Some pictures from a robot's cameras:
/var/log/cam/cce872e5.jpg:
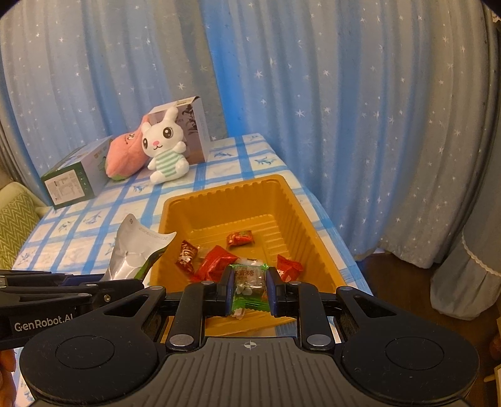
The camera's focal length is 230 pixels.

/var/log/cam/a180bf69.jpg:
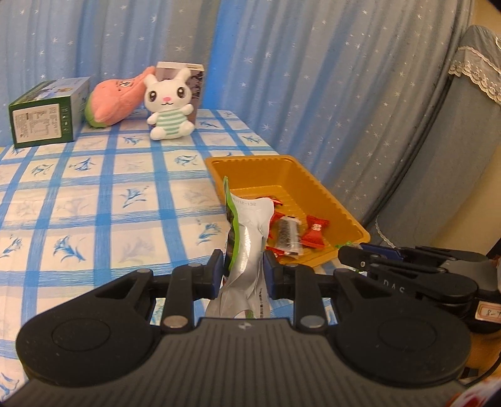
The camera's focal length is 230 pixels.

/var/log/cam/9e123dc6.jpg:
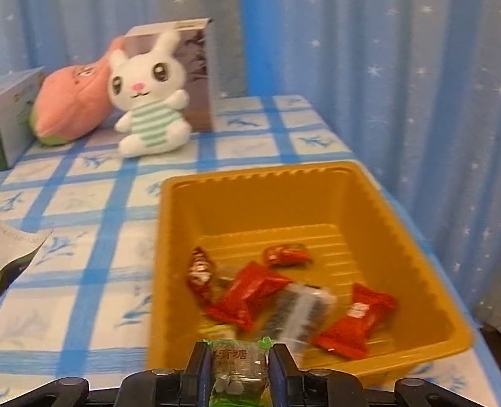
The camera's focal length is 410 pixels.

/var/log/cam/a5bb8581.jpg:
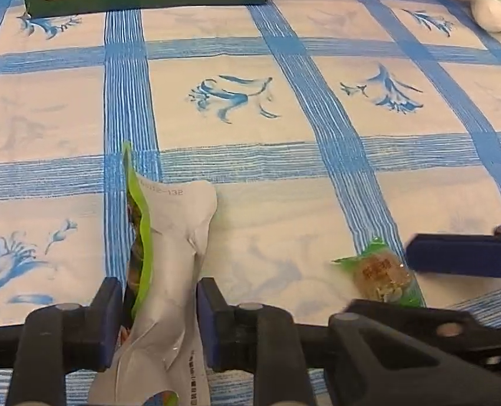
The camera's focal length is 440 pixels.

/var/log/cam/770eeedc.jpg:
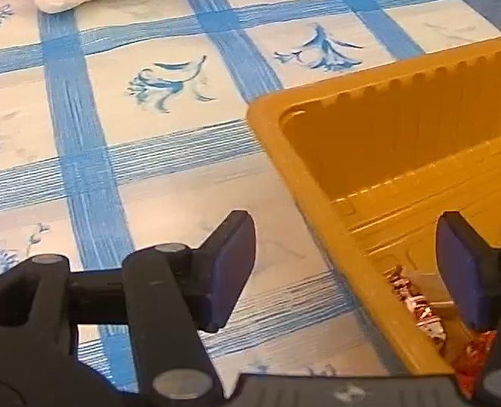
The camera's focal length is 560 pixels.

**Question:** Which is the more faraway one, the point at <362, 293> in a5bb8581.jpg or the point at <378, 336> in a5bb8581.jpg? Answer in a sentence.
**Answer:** The point at <362, 293> in a5bb8581.jpg is the farther one.

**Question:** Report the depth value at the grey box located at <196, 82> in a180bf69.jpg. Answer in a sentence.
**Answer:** It's roughly 578 millimetres from the lens.

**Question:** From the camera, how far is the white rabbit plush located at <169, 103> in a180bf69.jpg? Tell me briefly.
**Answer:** 525 millimetres.

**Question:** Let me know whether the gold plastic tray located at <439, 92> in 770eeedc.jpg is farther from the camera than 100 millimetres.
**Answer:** yes

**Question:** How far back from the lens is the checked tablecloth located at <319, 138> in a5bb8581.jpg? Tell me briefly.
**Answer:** Approximately 250 millimetres.

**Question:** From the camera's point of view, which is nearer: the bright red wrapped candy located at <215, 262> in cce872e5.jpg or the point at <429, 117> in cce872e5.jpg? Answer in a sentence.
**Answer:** The nearer one is the bright red wrapped candy located at <215, 262> in cce872e5.jpg.

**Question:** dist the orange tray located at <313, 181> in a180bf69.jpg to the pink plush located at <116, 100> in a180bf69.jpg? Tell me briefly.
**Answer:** About 538 millimetres apart.

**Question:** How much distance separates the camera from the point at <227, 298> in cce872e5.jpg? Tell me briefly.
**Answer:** Close to 93 millimetres.

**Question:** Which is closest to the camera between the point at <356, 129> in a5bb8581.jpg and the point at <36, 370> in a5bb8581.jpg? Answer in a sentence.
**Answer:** The point at <36, 370> in a5bb8581.jpg is closer.

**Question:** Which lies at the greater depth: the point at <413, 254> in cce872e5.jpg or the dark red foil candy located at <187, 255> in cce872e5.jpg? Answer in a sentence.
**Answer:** The farther one is the point at <413, 254> in cce872e5.jpg.

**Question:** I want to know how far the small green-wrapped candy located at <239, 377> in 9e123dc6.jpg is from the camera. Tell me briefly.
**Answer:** Looks like 124 millimetres.

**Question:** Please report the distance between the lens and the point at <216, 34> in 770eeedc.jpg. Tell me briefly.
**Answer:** About 384 millimetres.

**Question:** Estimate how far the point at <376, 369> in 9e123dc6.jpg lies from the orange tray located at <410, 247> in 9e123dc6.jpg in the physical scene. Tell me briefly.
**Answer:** 128 millimetres

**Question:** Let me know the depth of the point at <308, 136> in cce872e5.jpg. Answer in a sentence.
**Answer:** The depth is 779 millimetres.

